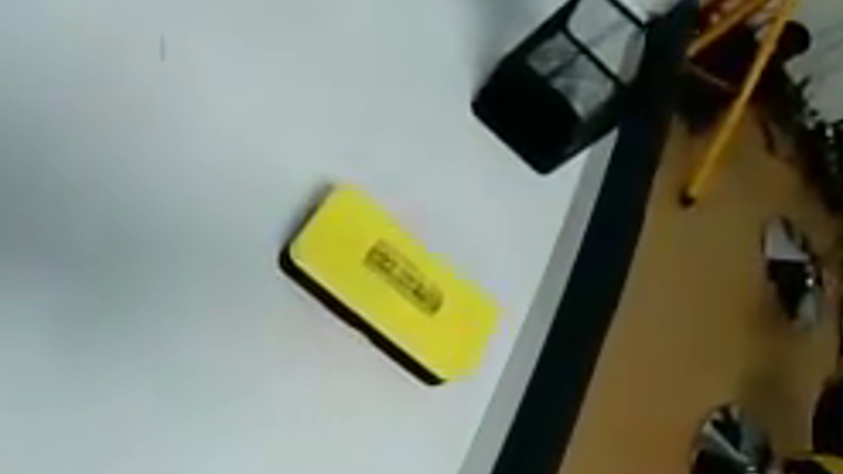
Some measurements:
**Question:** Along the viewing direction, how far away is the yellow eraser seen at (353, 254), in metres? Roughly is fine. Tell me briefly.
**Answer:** The z-distance from the camera to the yellow eraser seen at (353, 254) is 0.35 m.

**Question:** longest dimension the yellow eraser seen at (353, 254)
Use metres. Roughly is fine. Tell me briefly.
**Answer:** At its longest, the yellow eraser seen at (353, 254) measures roughly 0.11 m.

